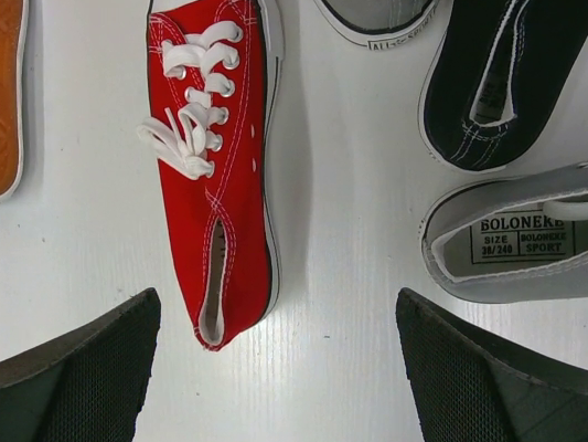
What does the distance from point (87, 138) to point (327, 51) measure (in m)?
0.192

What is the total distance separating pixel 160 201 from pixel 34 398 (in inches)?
9.83

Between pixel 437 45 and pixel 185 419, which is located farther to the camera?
pixel 185 419

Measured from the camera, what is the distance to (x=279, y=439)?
11.50 inches

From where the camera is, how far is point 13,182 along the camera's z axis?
32.6 centimetres

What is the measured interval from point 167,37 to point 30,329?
0.875 feet

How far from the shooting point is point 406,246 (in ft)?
0.866

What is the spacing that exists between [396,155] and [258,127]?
0.085 metres

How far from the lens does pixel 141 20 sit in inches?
12.24

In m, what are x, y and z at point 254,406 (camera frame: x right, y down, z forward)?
(-0.028, 0.130, 0.297)

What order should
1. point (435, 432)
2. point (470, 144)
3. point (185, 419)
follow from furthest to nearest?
point (185, 419), point (470, 144), point (435, 432)

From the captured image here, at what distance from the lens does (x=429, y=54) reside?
0.256m

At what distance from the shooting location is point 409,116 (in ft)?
0.857

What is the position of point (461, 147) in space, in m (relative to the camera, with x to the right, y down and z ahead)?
(0.074, -0.032, 0.194)

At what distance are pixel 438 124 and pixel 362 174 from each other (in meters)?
0.065

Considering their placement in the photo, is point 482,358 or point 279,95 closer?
point 482,358

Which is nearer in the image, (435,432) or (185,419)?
(435,432)

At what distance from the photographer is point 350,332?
0.905 feet

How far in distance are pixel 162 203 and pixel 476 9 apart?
0.743ft

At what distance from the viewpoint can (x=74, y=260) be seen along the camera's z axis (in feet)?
1.105

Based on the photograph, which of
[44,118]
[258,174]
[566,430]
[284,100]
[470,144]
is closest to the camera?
[566,430]

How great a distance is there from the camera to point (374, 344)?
27.2 cm

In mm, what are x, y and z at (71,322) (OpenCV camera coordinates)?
(-181, 82, 340)
